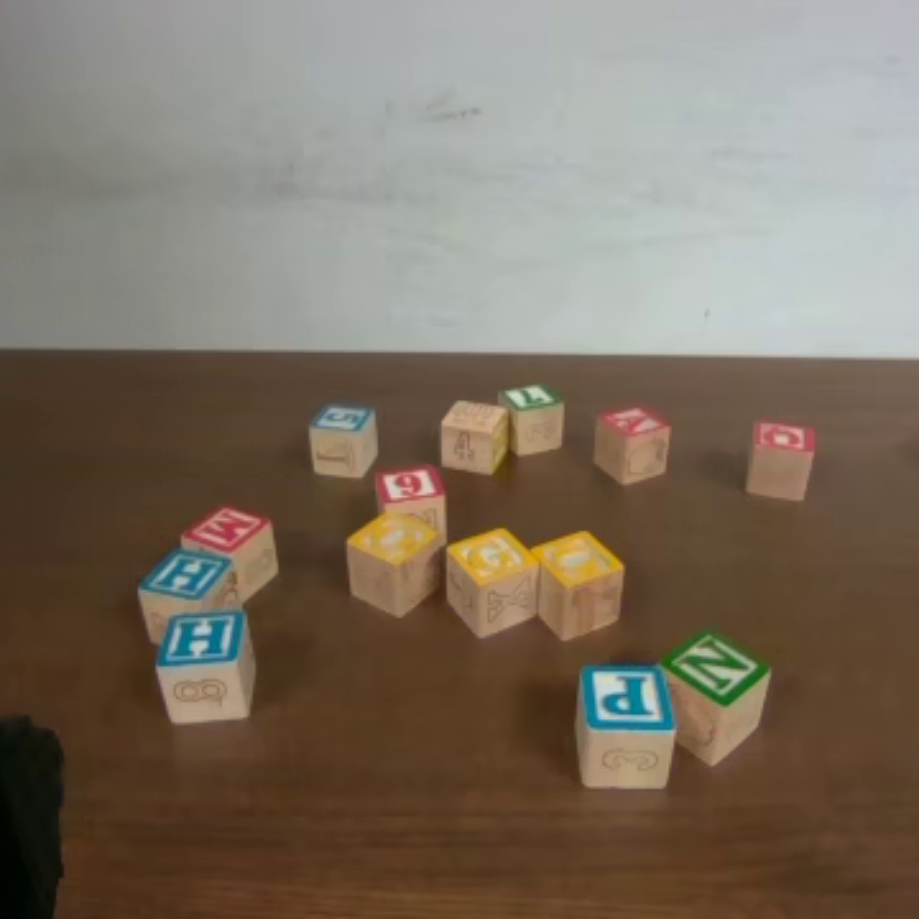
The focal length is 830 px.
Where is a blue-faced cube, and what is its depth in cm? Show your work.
Pixel: (202, 662)
Endpoints: (200, 613), (211, 720)
Size in pixels = √((211 − 200)² + (720 − 613)²) = 108 px
Actual size ≈ 4.1 cm
Depth = focal length × actual size / size in pixels = 830 × 4.1 / 108 = 31.5 cm
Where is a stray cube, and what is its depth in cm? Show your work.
Pixel: (624, 713)
Endpoints: (625, 667), (625, 787)
Size in pixels = 787 − 667 = 120 px
Actual size ≈ 4.1 cm
Depth = focal length × actual size / size in pixels = 830 × 4.1 / 120 = 28.4 cm
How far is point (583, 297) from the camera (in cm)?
60.0
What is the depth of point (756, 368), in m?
0.60
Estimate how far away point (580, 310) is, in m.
0.61
